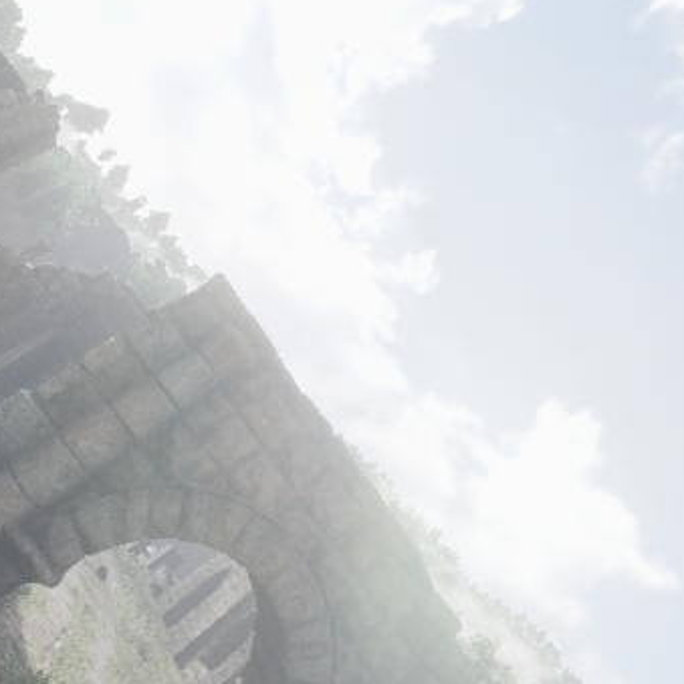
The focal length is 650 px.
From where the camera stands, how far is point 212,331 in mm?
9144

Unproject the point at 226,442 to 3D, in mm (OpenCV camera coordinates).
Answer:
(-1526, 1363, 8990)

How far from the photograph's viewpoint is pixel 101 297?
1904cm

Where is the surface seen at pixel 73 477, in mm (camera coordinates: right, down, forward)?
(-3208, 1630, 8223)

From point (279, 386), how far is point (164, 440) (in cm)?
173

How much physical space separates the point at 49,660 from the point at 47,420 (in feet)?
26.4

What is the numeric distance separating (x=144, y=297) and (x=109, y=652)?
32.8 metres

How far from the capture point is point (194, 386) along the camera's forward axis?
28.6 feet

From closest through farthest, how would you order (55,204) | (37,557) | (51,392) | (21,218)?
(37,557) → (51,392) → (21,218) → (55,204)

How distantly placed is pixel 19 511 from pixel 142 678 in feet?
51.1

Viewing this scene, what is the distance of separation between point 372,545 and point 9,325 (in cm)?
1333

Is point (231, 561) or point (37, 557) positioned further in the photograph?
point (231, 561)

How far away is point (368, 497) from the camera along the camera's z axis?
939 centimetres

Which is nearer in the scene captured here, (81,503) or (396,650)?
(81,503)

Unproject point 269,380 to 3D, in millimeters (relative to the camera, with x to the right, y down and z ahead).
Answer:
(-994, 536, 9273)

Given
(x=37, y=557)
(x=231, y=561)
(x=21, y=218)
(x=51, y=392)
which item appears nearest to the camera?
(x=37, y=557)

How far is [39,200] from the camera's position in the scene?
50.4 metres

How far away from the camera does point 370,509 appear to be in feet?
30.8

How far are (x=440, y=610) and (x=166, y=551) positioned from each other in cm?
3603

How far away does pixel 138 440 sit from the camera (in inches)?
337

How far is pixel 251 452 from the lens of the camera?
9.06 metres

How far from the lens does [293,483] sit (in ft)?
30.1

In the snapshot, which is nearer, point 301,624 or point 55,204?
point 301,624
